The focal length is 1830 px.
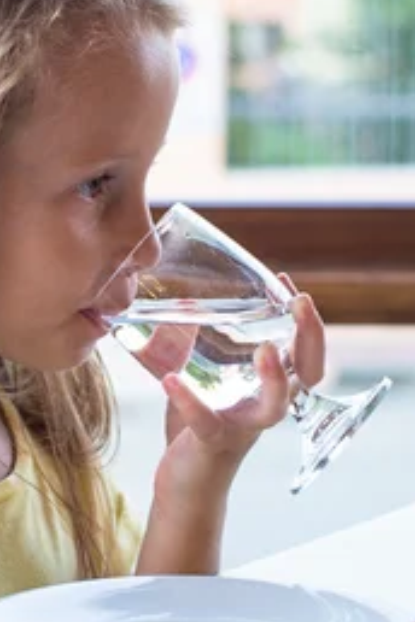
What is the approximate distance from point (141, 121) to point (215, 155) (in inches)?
298

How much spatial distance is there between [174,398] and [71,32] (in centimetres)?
27

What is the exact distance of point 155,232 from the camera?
111 cm

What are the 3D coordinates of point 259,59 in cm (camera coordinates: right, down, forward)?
(26, -126, 921)

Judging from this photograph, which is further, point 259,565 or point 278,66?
point 278,66

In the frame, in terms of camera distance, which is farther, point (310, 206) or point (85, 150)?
point (310, 206)

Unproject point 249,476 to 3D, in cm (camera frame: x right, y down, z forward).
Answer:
(9, 36, 397)

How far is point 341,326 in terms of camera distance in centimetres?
218

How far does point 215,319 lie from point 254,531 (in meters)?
2.81

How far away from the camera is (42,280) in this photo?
1214 mm

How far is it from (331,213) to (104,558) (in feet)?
3.10

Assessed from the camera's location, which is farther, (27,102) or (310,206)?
(310,206)

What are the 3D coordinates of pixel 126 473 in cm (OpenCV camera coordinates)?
(-18, 37, 410)

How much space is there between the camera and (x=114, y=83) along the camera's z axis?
1225 mm

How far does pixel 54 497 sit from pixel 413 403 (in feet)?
11.2

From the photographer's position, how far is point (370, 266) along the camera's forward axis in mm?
2269

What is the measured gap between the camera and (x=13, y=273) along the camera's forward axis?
1.22 m

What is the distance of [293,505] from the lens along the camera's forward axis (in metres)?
4.05

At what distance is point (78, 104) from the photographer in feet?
3.99

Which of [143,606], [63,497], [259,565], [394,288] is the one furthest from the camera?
[394,288]

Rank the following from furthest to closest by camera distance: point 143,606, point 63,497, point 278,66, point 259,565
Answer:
point 278,66 > point 63,497 > point 259,565 > point 143,606

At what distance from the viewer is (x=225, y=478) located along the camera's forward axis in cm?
129

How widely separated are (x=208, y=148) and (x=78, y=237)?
24.7ft
